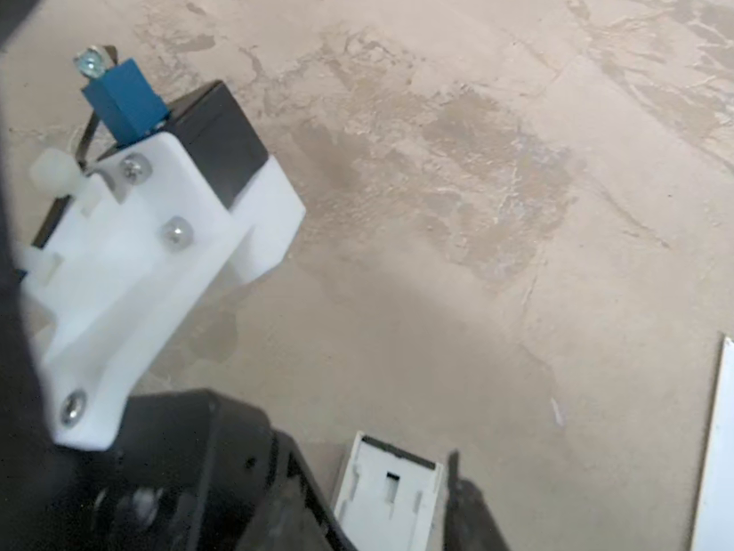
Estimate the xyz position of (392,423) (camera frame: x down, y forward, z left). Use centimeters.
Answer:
(4.7, 22.3, -0.9)

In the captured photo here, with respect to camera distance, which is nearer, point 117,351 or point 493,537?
point 493,537

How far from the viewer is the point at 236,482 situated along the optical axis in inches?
3.97

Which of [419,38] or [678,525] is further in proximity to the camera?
[419,38]

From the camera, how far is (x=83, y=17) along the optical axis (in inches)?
11.14

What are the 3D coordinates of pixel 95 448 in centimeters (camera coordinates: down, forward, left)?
(2.7, 11.0, 4.7)

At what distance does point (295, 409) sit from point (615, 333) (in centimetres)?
12.7

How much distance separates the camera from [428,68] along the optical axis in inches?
11.33

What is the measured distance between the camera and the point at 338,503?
208 millimetres

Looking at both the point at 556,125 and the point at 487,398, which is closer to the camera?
the point at 487,398

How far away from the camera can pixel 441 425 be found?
8.83 inches

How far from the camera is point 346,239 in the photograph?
0.249 meters

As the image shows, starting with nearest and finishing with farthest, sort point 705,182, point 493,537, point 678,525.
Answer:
point 493,537
point 678,525
point 705,182

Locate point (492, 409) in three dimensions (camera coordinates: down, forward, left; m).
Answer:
(0.044, 0.228, -0.046)

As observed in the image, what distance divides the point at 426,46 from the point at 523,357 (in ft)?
0.496

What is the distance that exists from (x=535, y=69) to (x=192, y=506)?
26.1 centimetres

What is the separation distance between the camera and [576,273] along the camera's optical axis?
9.89 inches

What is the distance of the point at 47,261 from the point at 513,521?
166mm

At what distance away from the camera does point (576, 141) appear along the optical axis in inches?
10.95

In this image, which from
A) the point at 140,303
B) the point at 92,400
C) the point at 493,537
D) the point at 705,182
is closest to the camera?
the point at 493,537

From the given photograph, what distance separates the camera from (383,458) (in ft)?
0.710

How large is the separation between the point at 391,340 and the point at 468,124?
106 mm

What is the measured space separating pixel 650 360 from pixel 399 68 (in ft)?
0.536
